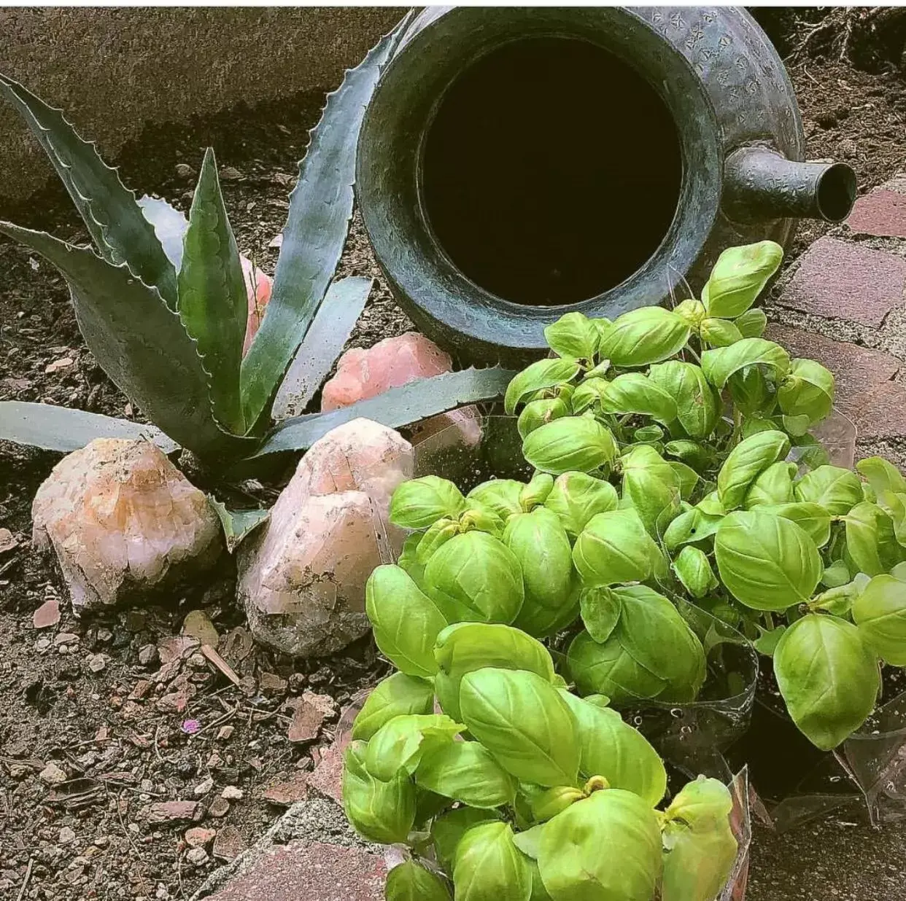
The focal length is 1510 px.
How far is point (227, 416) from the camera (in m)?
0.97
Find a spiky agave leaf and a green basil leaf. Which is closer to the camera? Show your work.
Spiky agave leaf: at (314, 231), depth ≈ 101.1 cm
Green basil leaf: at (826, 679), depth ≈ 56.9 cm
Depths: 56.9 < 101.1
Closer: green basil leaf
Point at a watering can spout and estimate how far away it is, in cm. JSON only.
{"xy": [785, 187], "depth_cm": 83.1}
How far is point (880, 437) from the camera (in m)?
0.95
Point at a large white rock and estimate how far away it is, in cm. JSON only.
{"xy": [325, 542], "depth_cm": 86.6}
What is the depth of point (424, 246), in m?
1.01
